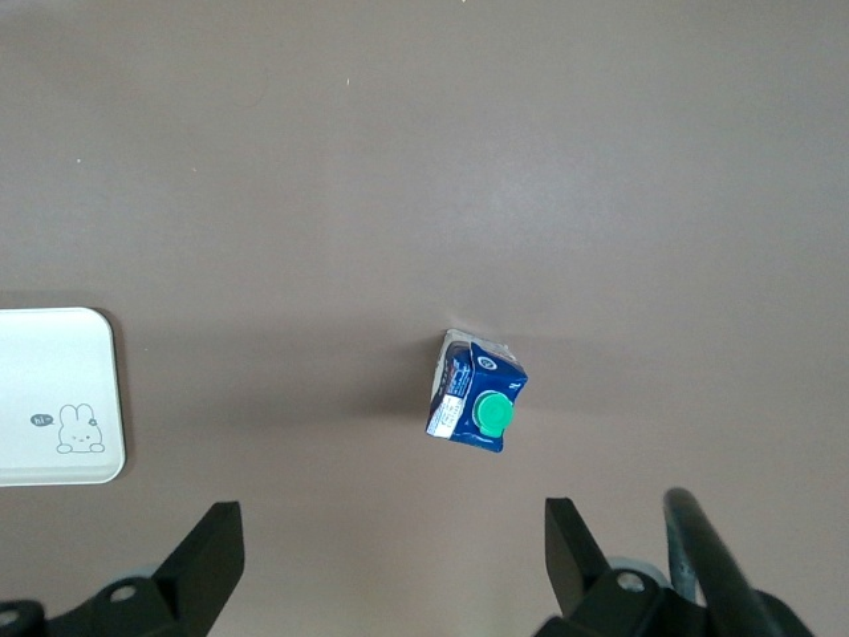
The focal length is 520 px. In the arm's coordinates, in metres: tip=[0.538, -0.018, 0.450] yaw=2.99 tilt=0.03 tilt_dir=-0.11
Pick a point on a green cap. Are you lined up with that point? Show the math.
Green cap: at (494, 408)
Spot straight below the gripper: (428, 325)
Gap right in the image ≈ 0.058 m
Gap up in the image ≈ -0.042 m
Image right, in the arm's axes = (cos(yaw), sin(yaw)) = (cos(2.99), sin(2.99)) = (-0.989, 0.151)
Image up, in the arm's axes = (-sin(yaw), cos(yaw)) = (-0.151, -0.989)
Move = gap right × image right + gap up × image up = 0.058 × (-0.989, 0.151) + (-0.042) × (-0.151, -0.989) = (-0.051, 0.050) m
Goal = tip + move = (0.538, -0.018) + (-0.051, 0.050) = (0.487, 0.032) m
Length of the move = √((-0.051)² + 0.050²) = 0.071 m
Lined up (within 0.02 m)? 0.071 ≥ 0.02, so no
